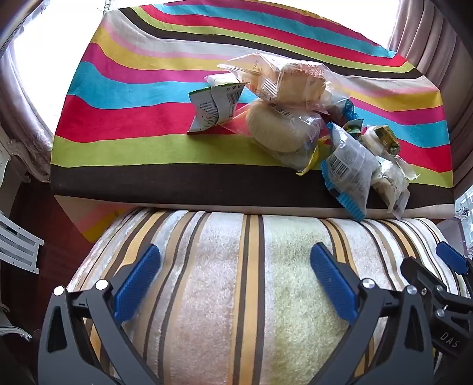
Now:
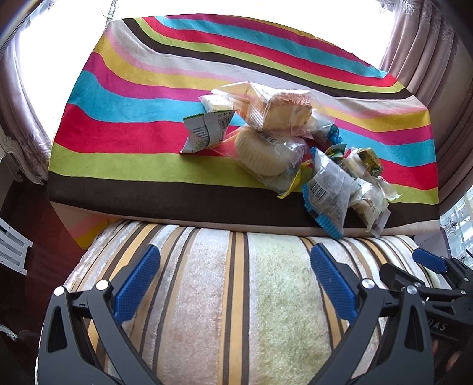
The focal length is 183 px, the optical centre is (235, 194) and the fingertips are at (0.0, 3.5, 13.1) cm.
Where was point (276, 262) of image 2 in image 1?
[294, 249]
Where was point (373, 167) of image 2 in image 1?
[391, 145]
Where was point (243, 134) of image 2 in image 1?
[255, 109]
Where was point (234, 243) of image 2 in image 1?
[248, 228]
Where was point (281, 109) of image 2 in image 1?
[294, 80]
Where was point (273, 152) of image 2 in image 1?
[289, 126]
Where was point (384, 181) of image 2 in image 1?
[402, 160]
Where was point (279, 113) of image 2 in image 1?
[293, 84]
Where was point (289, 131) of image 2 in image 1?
[303, 105]
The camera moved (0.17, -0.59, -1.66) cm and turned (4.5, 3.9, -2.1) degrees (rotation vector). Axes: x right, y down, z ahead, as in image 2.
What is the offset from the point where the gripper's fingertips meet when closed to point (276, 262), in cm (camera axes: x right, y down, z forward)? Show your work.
In image 1: (294, 249)
Lens distortion: small
Corrected for the turn = (294, 249) rotated by (-4.5, -3.9, 2.1) degrees = (280, 266)
Disparity in x = 280 - 276 = 4 px, too small to triangulate
Depth ≈ 12.9 cm
Right of the camera ≈ 3.1 cm
Down from the camera ≈ 5.1 cm
From the fingertips = (right, down, depth) - fingertips = (3.1, 5.1, 12.9) - (0.0, 3.5, 13.1) = (3.1, 1.6, -0.2) cm
Would the fingertips close on that exact spot? maybe
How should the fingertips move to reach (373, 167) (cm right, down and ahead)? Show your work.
In image 1: (391, 145)
Lens distortion: too large to triangulate
Depth ≈ 21.5 cm
Right of the camera ≈ 20.7 cm
Down from the camera ≈ -4.1 cm
From the fingertips = (right, down, depth) - fingertips = (20.7, -4.1, 21.5) - (0.0, 3.5, 13.1) = (20.7, -7.6, 8.4) cm
Would the fingertips close on that exact spot? no
